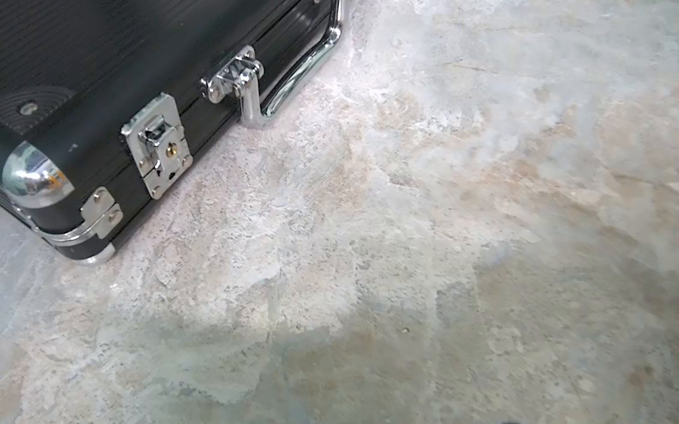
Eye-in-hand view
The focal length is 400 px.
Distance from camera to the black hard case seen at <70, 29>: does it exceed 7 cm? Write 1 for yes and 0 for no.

1

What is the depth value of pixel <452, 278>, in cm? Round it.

It's 19 cm away.

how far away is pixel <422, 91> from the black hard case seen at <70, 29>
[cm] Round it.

About 19 cm apart.

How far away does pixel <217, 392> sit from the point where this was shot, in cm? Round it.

Roughly 15 cm from the viewpoint.

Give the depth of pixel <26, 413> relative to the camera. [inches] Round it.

I'd say 6 in.

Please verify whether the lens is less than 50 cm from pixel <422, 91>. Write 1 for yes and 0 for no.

1

